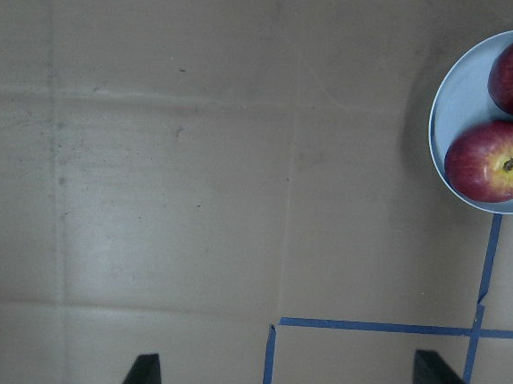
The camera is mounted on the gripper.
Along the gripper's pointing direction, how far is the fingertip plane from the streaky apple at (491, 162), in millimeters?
About 228 mm, forward only.
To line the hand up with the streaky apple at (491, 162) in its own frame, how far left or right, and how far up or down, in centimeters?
The gripper should go 20.2 cm to the right and 8.1 cm up.
